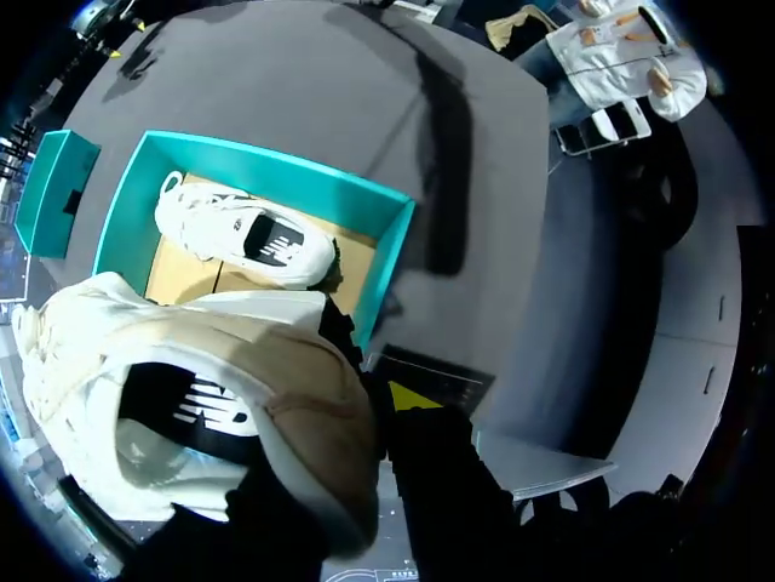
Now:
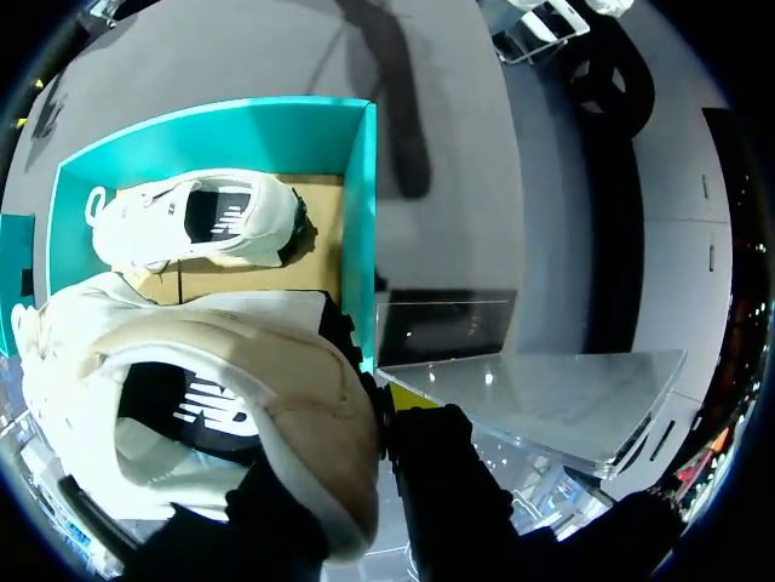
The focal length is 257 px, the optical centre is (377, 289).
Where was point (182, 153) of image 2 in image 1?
[254, 174]
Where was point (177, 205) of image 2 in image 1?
[243, 224]
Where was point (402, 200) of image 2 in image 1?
[425, 273]
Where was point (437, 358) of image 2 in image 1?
hidden
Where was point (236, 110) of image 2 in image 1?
[306, 169]
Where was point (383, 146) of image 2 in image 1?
[419, 224]
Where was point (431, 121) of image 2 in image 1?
[468, 211]
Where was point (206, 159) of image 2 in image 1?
[272, 188]
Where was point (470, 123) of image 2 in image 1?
[502, 219]
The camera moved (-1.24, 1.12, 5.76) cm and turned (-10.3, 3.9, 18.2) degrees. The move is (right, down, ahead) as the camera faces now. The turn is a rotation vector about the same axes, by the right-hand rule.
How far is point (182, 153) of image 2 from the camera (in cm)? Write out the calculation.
In image 1: (254, 174)
Lens distortion: too large to triangulate
Depth by eye ≈ 17.6 cm
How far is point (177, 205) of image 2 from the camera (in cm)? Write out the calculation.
In image 1: (243, 224)
Lens distortion: too large to triangulate
Depth by eye ≈ 15.3 cm
